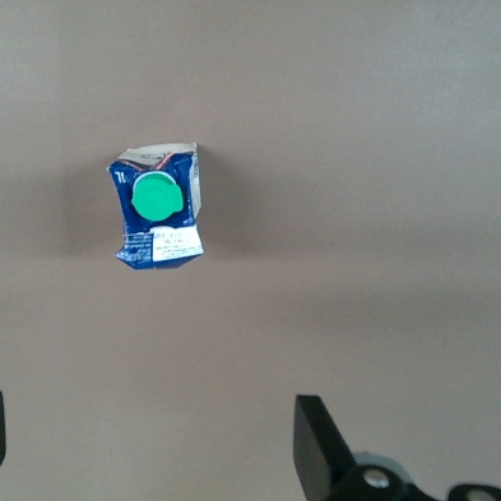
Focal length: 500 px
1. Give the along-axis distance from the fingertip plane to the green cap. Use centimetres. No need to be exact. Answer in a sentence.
The remaining forward travel before the fingers are even with the green cap is 18 centimetres.
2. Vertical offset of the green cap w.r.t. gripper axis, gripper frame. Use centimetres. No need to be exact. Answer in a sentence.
From the hand camera's perspective, the green cap is offset from the gripper centerline by 6 centimetres up.
